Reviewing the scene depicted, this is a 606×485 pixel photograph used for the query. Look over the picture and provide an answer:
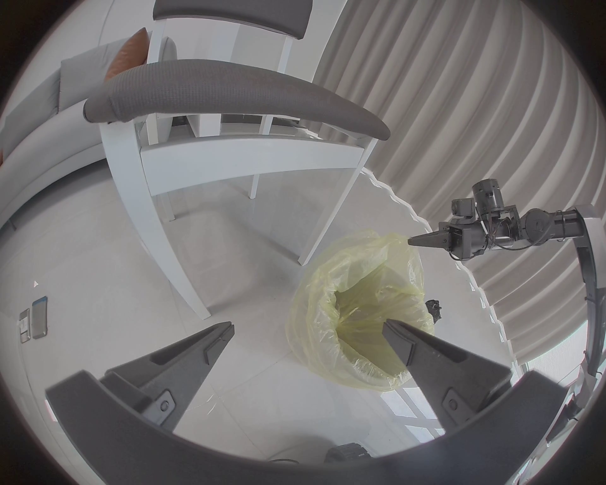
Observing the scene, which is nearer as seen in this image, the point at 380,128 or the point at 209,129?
the point at 380,128

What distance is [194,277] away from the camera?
1.337ft

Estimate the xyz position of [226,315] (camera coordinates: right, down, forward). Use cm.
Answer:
(-19.8, 18.6, 37.6)

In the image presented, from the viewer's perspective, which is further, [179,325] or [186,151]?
[179,325]

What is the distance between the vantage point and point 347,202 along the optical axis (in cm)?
93.0

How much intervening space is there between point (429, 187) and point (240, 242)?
4.448ft

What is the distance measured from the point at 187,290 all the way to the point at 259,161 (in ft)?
0.744

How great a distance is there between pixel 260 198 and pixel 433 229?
1272 millimetres

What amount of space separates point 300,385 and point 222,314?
0.871 feet

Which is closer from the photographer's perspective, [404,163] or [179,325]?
[179,325]

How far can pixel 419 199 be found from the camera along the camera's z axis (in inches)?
43.91

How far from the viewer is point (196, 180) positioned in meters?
0.125

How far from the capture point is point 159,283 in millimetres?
356

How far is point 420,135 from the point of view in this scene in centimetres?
93.0

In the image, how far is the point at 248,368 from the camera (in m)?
0.314

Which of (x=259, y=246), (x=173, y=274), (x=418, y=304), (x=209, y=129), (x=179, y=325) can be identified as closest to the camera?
(x=173, y=274)

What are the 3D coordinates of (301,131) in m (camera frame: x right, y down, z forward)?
(-0.018, -1.306, 1.686)

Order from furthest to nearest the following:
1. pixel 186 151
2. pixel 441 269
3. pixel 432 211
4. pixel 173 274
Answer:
pixel 432 211, pixel 441 269, pixel 173 274, pixel 186 151

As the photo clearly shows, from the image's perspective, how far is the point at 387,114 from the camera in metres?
1.019

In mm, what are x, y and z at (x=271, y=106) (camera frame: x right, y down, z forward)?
(-23, -101, 98)

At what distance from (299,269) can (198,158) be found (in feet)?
1.508

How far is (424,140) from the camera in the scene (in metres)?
0.921

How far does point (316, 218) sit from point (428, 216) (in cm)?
102.4
